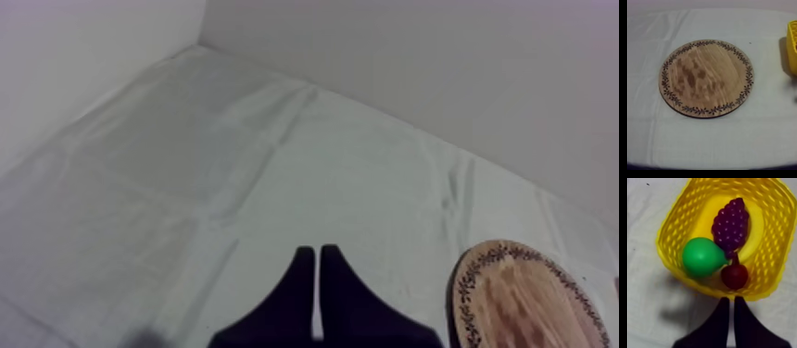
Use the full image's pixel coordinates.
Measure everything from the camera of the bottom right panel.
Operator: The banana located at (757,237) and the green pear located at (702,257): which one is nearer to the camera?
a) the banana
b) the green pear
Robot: b
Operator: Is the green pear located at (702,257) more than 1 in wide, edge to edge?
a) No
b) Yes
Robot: b
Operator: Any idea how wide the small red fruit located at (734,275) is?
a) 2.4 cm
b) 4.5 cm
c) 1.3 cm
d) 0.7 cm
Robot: b
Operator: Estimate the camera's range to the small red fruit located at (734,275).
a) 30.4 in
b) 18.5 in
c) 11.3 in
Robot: c
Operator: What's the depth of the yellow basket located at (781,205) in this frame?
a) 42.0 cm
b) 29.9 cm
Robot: b
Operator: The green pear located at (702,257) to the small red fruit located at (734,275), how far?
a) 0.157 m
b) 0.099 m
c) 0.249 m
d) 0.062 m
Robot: d
